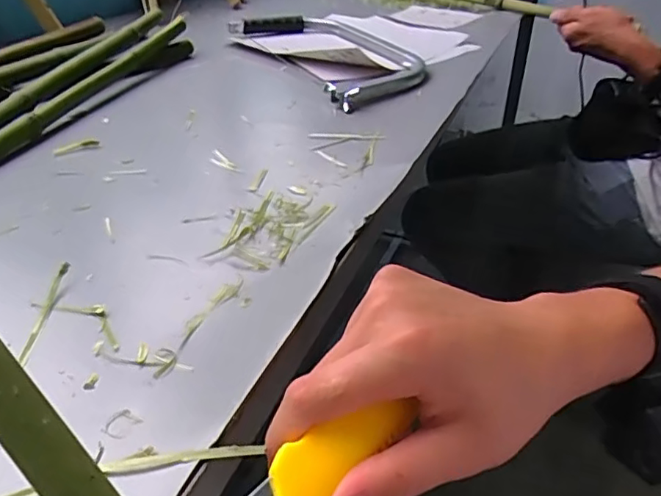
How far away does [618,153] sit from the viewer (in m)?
0.982

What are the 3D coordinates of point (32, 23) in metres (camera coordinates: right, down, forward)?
(-0.422, -0.317, 0.782)

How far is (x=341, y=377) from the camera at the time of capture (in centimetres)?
21.9

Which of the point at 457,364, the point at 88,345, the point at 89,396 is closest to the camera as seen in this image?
the point at 457,364

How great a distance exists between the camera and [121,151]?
1.664 ft

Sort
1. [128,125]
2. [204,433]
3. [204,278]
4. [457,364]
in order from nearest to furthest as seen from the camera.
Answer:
[457,364], [204,433], [204,278], [128,125]

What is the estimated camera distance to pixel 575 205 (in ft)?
3.090

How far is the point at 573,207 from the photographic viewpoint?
0.943 metres

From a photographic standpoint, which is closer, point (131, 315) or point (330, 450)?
point (330, 450)

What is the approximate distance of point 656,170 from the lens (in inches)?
35.51

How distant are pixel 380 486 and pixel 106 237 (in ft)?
0.870

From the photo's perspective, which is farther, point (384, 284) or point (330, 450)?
point (384, 284)

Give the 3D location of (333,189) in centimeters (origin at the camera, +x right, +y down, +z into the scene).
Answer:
(0.2, -4.5, 43.4)

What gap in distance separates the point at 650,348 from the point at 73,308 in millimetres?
308

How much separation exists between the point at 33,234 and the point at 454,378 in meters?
0.317

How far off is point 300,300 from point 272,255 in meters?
0.056

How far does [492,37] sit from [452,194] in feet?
0.974

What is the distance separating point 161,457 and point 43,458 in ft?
0.193

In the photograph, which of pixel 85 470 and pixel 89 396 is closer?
pixel 85 470

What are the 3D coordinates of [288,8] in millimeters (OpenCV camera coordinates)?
(-93, -526, 1225)

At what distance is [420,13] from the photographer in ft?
3.037

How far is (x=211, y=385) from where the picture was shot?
275 millimetres

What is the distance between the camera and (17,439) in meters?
0.184
